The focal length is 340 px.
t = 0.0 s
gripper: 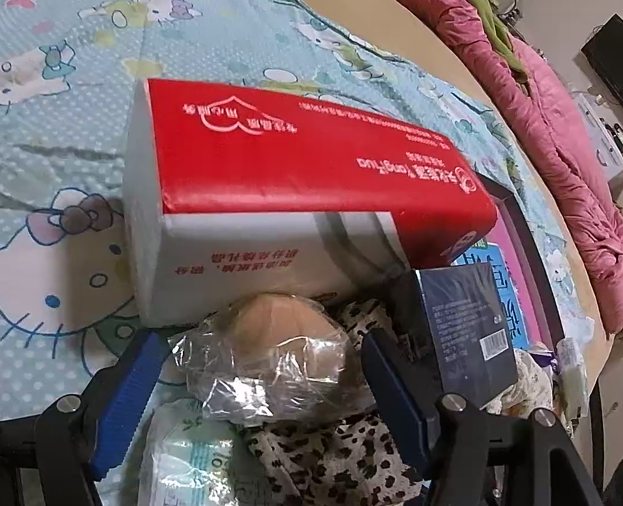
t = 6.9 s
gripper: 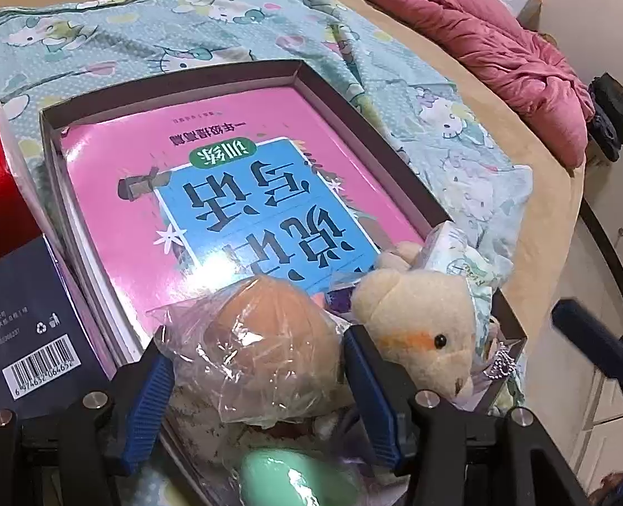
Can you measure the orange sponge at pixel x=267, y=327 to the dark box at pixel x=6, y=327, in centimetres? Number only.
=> 9.2
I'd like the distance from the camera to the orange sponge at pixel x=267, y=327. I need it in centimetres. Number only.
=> 9.8
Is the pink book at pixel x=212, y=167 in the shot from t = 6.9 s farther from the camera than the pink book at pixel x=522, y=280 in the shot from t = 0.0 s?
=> No
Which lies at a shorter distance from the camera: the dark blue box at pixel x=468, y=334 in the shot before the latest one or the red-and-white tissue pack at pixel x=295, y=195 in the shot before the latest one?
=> red-and-white tissue pack
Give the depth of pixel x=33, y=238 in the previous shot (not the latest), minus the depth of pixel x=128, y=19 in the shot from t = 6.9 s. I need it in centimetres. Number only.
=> -16.2
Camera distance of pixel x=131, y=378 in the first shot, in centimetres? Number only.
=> 8.3
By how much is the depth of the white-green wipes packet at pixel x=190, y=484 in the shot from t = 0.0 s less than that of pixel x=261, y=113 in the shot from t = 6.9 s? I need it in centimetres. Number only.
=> 16.5
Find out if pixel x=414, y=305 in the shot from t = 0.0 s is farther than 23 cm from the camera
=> No
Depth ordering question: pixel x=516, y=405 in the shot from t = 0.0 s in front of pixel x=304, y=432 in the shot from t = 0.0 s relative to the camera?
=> No
